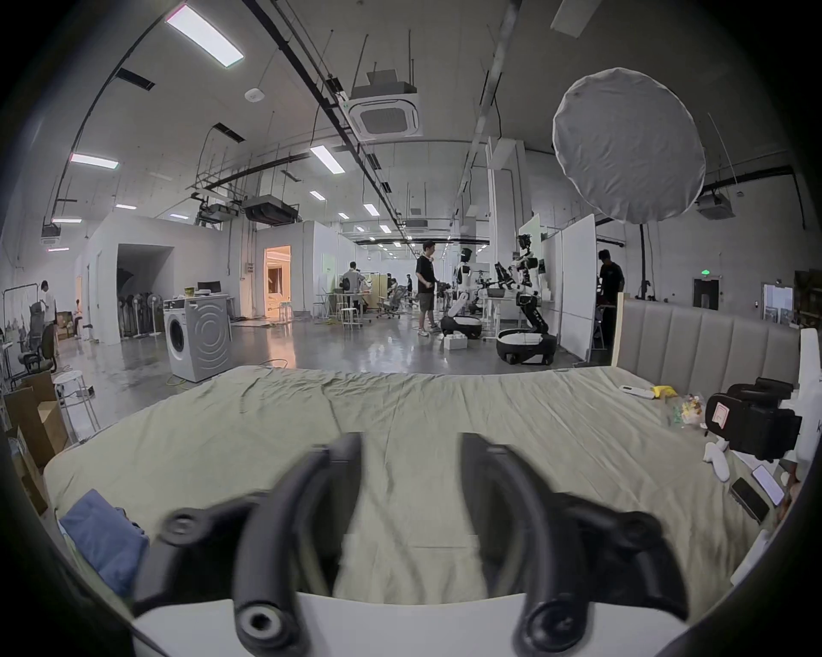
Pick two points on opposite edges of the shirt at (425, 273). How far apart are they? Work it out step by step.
True size ≈ 68.9 cm
Edges: (423, 254), (427, 293)
Size in the image = √((427 - 423)² + (293 - 254)²) = 39 px
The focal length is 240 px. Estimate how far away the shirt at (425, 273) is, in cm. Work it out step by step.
Distance from the camera = focal length · true size / size in the image = 240 · 68.9 / 39 = 424.0 cm
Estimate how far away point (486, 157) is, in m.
5.236
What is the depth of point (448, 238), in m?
7.115
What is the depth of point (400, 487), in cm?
39.1
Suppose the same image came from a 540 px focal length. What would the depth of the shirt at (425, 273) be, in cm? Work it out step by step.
Distance from the camera = focal length · true size / size in the image = 540 · 68.9 / 39 = 954.0 cm
